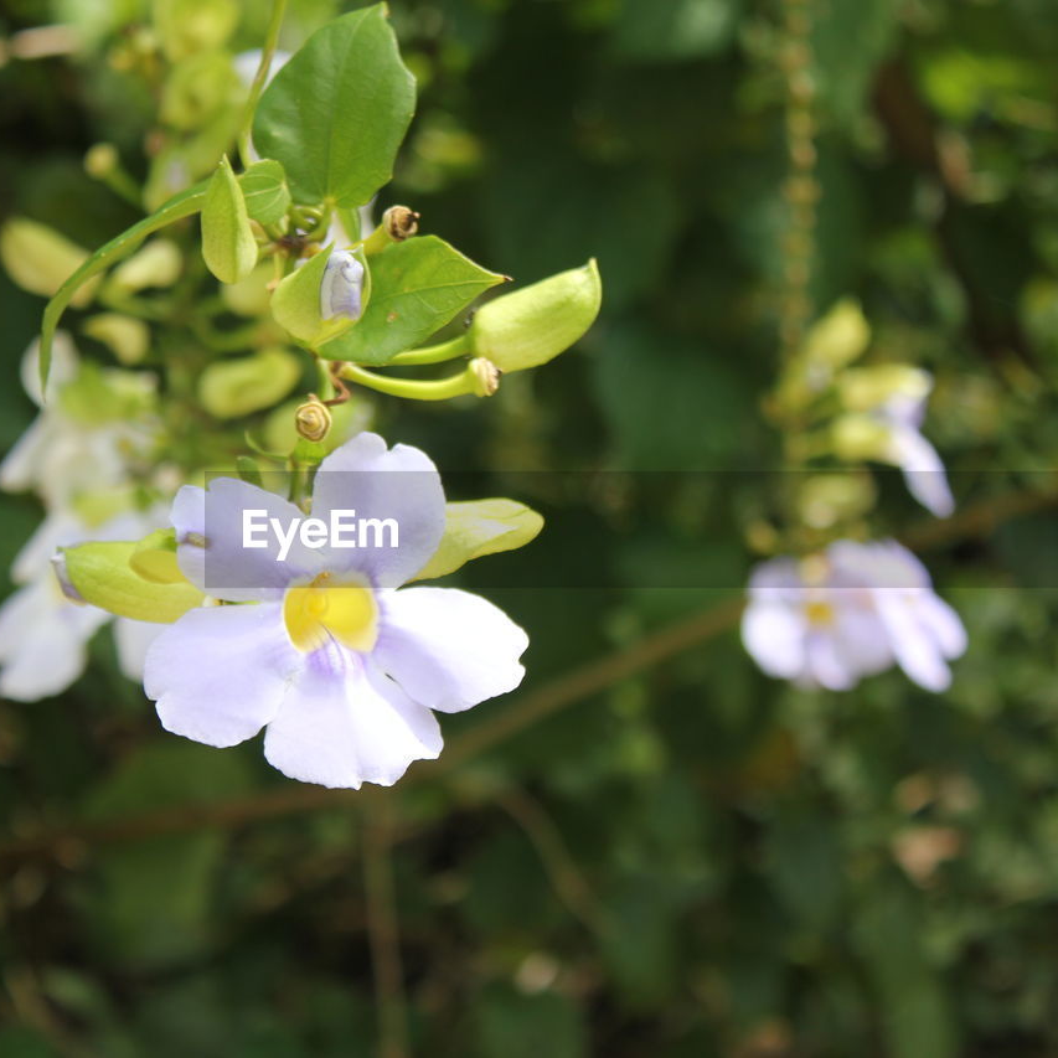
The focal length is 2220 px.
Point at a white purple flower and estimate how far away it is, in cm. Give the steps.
Location: (329, 624)
Edges: (158, 638), (520, 628)
Apparent size = √((520 - 158)² + (638 - 628)²) = 362 px
Physical size ≈ 7.0 cm
Depth = focal length · physical size / apparent size = 2220 · 7.0 / 362 = 42.9 cm
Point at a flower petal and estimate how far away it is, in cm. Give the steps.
Location: (350, 726)
Edges: (267, 724), (442, 734)
Apparent size = √((442 - 267)² + (734 - 724)²) = 175 px
Physical size ≈ 3.3 cm
Depth = focal length · physical size / apparent size = 2220 · 3.3 / 175 = 41.9 cm
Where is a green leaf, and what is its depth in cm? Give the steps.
Location: (109, 259)
Edges: (41, 333), (210, 181)
Apparent size = √((210 - 41)² + (333 - 181)²) = 227 px
Physical size ≈ 4.3 cm
Depth = focal length · physical size / apparent size = 2220 · 4.3 / 227 = 42.1 cm
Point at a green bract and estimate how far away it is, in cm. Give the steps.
Location: (409, 299)
Edges: (328, 357), (465, 256)
Apparent size = √((465 - 328)² + (357 - 256)²) = 170 px
Physical size ≈ 3.3 cm
Depth = focal length · physical size / apparent size = 2220 · 3.3 / 170 = 43.1 cm
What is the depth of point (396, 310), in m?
0.43
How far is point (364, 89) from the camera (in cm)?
44.3
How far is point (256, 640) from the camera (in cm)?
43.0
